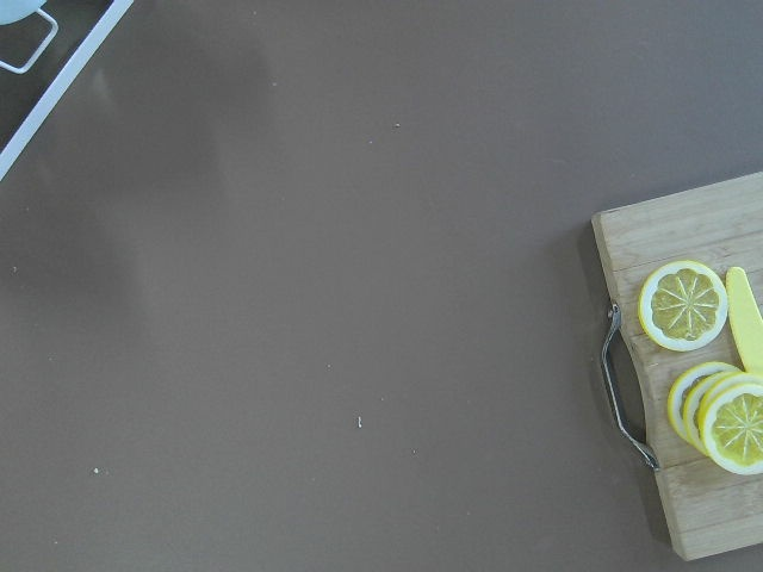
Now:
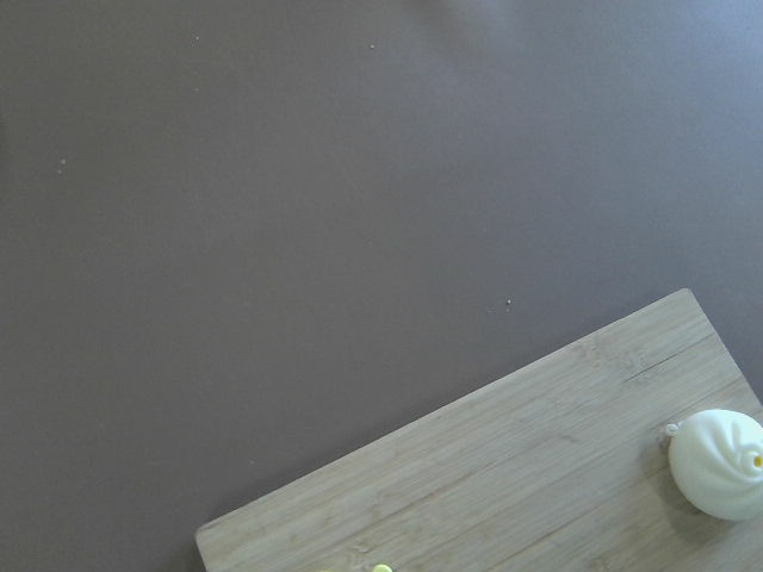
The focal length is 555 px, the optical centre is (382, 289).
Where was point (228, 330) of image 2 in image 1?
[629, 63]
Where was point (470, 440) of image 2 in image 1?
out of view
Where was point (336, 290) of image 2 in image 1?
[727, 44]
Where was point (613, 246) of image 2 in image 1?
out of view
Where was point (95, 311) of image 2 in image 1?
[524, 28]
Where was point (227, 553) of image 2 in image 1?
[621, 233]
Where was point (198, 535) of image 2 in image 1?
[600, 216]
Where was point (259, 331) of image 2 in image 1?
[655, 69]
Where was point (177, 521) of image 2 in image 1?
[573, 207]
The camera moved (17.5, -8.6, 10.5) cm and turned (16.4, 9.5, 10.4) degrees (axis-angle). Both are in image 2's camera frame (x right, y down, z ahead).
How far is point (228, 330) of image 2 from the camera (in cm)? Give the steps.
Same point in image 1: (629, 63)
Lens distortion: small
With the camera's turn undone = (629, 63) rotated by (-16.4, -9.5, -10.4) degrees = (486, 212)
Parallax in x = 486 - 228 = 258 px
Pixels from centre = 486 - 382 = 104 px
Depth = (focal length * move right - pixels from centre * move ahead) / parallax = (555 * 17.5 - 104 * 10.5) / 258 = (9712.5 - 1092) / 258 = 8620.5 / 258 = 33.4 cm
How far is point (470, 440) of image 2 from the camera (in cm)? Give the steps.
Same point in image 1: out of view, so can't triangulate
Depth by eye ≈ 31.5 cm
